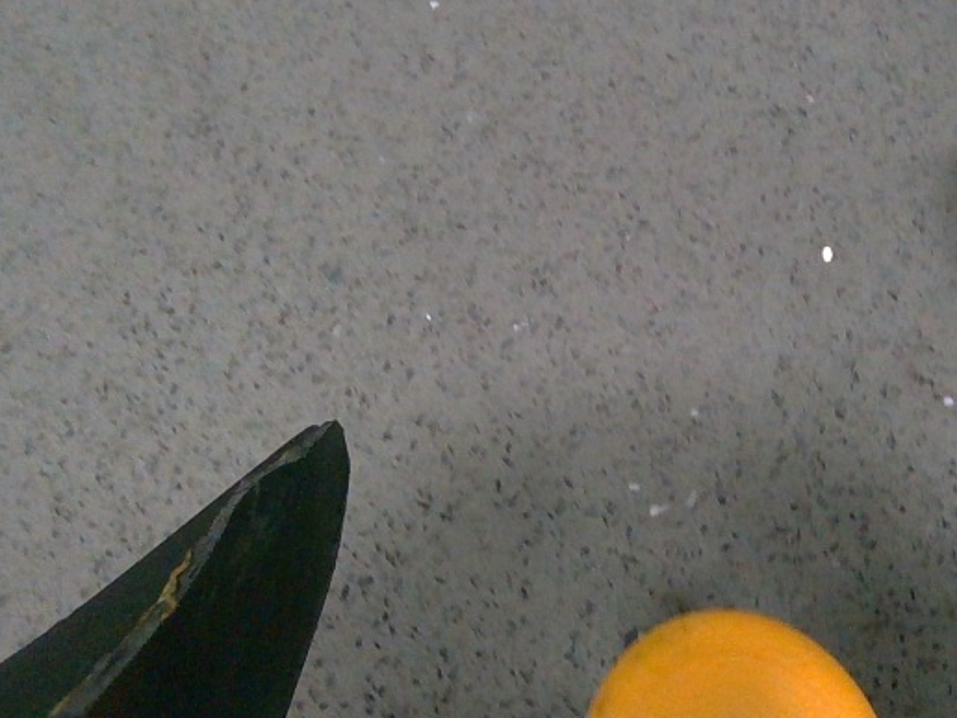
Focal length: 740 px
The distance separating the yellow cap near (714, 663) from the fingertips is 0.03 m.
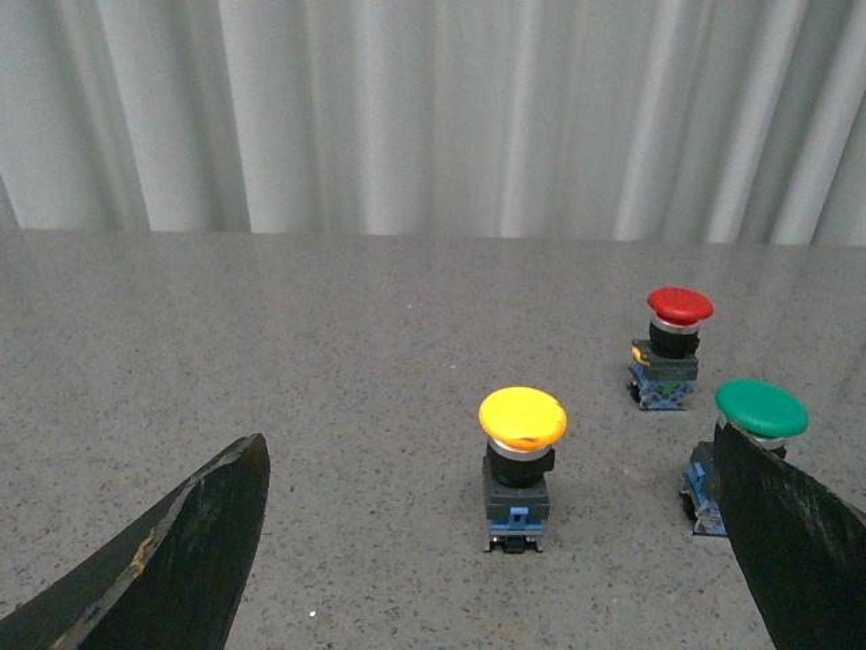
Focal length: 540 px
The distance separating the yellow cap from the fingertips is 0.14 m.
